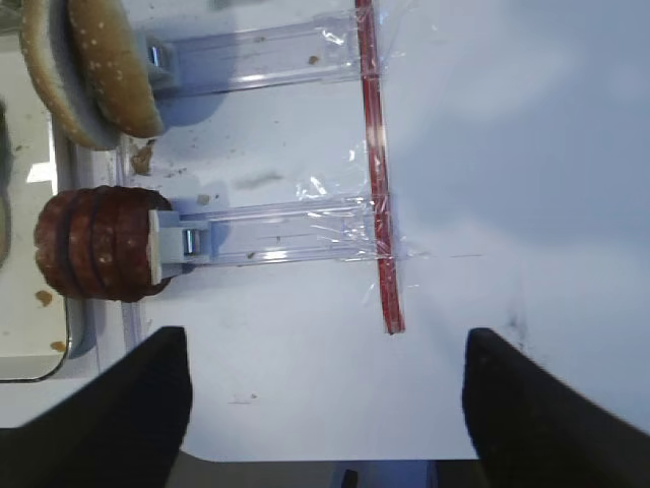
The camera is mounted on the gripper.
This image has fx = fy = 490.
(1) Estimate how far the patties at (x=95, y=244) sits to the left or right of the gripper tips. Answer in centimeters.
Solution: Left: 11.9 centimeters
(2) What's the camera depth reading for the patties at (x=95, y=244)? Answer in centimeters.
Solution: Around 25.9 centimeters
